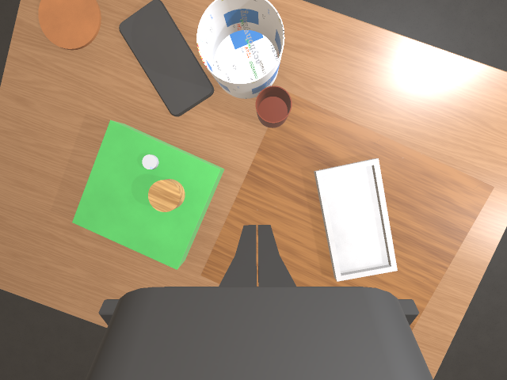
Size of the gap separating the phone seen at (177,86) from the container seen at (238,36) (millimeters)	9
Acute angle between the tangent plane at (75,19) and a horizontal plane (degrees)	0
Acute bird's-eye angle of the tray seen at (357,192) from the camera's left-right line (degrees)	78
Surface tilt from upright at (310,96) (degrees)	90
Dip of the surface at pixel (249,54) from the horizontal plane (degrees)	0
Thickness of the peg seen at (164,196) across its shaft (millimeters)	43
